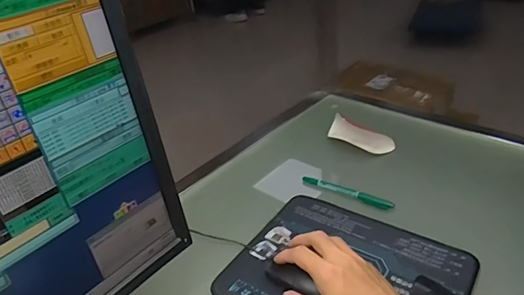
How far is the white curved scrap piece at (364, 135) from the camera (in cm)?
71.2
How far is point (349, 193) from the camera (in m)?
0.612
